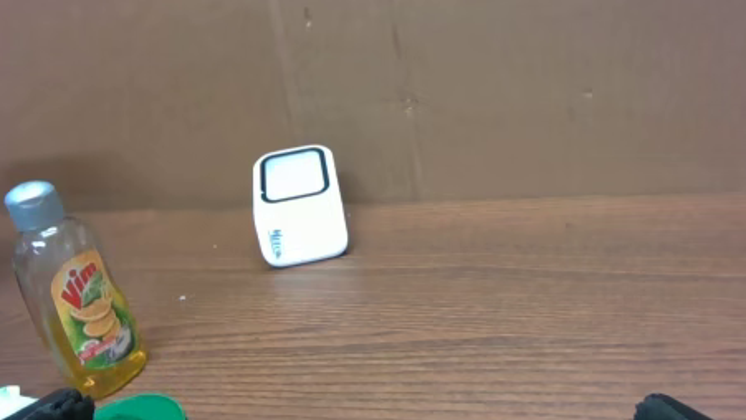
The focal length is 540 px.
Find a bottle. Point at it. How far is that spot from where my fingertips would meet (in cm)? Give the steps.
Where the fingertips would meet: at (374, 419), depth ≈ 9.5 cm
Bottle: at (73, 298), depth ≈ 37.8 cm
Ahead = object depth - fingertip depth = 37.8 - 9.5 = 28.3 cm
Right of the fingertips ≈ -21.4 cm
Down from the fingertips ≈ 1.9 cm
Straight-line distance = sqrt(ahead^2 + right^2 + down^2) = sqrt(28.3^2 + (-21.4)^2 + 1.9^2) = 35.5 cm
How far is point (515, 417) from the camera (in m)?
0.329
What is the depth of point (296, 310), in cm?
47.7
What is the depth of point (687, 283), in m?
0.423
